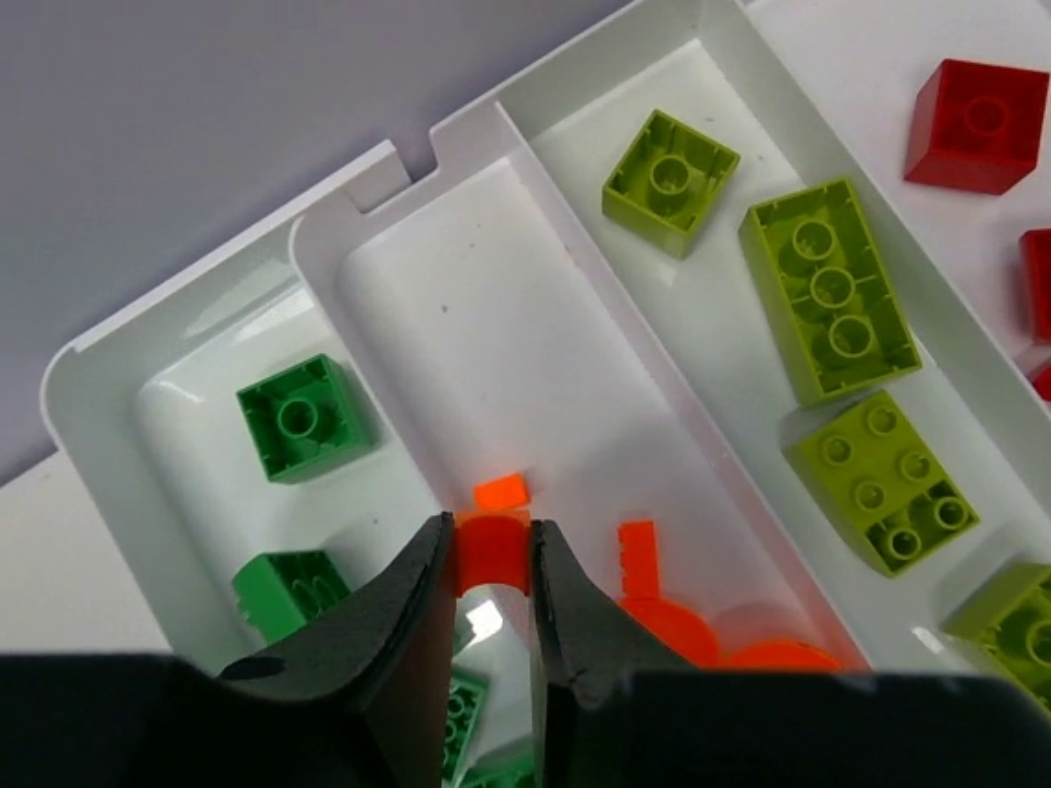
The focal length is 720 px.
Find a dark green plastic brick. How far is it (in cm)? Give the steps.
Location: (306, 422)
Edges: (254, 442), (355, 399)
Size in the image = √((355 − 254)² + (442 − 399)²) = 110 px
Actual size ≈ 3.5 cm
Distance = focal length × actual size / size in the image = 720 × 3.5 / 110 = 22.9 cm
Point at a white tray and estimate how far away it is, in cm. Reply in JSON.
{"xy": [510, 330], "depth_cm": 24.7}
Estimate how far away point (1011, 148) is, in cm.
21.8
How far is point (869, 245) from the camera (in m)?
0.215
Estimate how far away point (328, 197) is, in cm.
22.2
